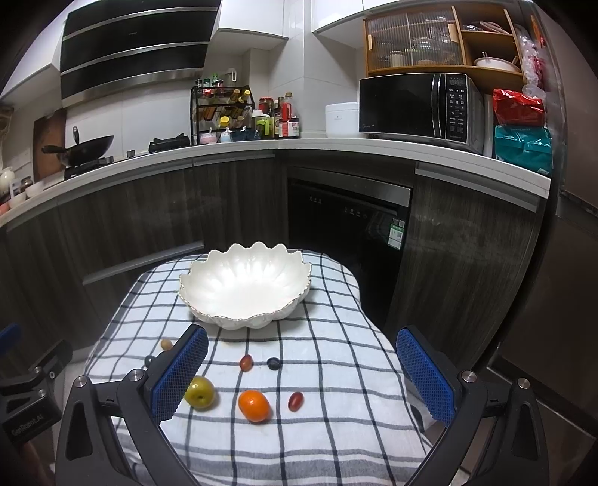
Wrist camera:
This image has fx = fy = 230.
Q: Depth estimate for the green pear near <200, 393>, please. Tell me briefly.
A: 24.6 centimeters, roughly.
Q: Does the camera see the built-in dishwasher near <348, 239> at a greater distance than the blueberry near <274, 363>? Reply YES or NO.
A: YES
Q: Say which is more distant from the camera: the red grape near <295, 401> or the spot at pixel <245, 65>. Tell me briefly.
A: It's the spot at pixel <245, 65>.
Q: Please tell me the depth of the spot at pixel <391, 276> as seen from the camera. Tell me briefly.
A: 65.7 centimeters, roughly.
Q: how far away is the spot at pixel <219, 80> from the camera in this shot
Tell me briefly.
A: 98.7 centimeters or so.
